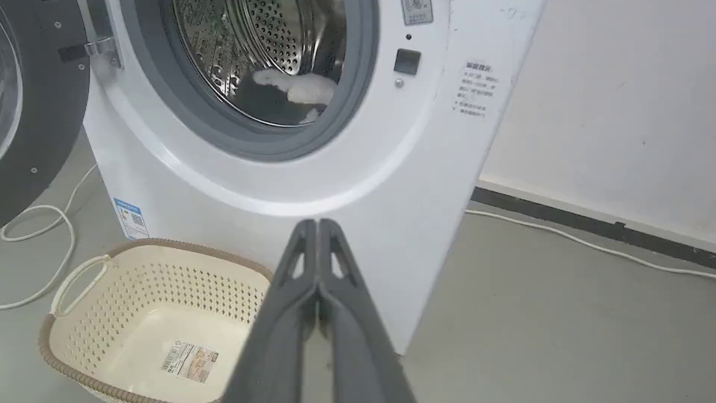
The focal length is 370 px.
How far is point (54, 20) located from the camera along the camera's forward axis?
0.393m

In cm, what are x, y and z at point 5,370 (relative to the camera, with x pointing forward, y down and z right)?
(50.4, 27.9, -57.6)

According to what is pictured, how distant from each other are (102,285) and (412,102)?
0.529 meters

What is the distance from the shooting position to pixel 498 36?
316 mm

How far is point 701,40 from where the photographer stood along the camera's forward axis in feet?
2.316

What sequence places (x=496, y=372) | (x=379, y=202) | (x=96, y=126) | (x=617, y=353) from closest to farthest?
1. (x=379, y=202)
2. (x=96, y=126)
3. (x=496, y=372)
4. (x=617, y=353)

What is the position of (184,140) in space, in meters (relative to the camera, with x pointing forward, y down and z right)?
(0.527, -0.094, -0.264)

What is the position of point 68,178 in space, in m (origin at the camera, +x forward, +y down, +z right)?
(0.904, -0.066, -0.798)

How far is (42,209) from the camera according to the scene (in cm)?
79.6

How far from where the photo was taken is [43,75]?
396mm

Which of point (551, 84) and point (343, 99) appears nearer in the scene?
point (343, 99)

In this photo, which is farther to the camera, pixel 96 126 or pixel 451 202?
pixel 96 126

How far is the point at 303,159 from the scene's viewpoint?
475mm

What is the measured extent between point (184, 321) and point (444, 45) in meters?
0.594

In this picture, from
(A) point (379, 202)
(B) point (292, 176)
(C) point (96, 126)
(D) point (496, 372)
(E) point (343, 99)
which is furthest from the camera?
(D) point (496, 372)

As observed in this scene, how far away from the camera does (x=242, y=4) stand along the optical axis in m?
0.651

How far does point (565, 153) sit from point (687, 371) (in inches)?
18.58

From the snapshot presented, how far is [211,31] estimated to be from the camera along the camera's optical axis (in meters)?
0.582

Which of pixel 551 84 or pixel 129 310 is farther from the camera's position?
pixel 551 84

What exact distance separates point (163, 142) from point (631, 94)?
0.886 m

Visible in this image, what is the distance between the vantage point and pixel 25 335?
0.554m

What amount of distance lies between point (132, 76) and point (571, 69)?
815 millimetres

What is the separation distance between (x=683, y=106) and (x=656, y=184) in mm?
174
